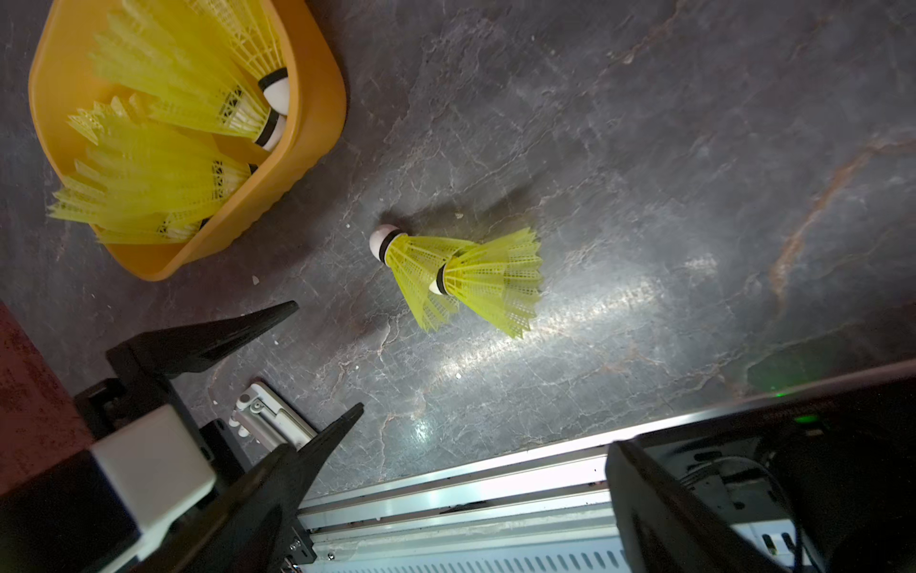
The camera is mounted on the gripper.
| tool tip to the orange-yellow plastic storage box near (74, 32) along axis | 20 centimetres |
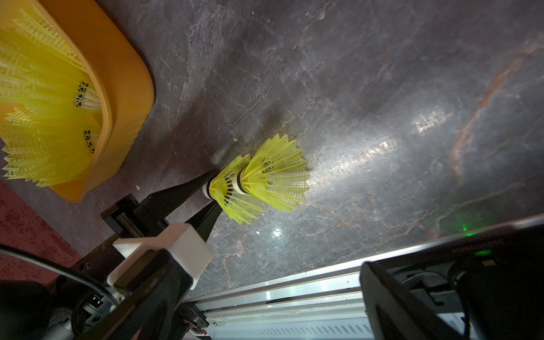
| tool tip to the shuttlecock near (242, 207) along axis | 12 centimetres |
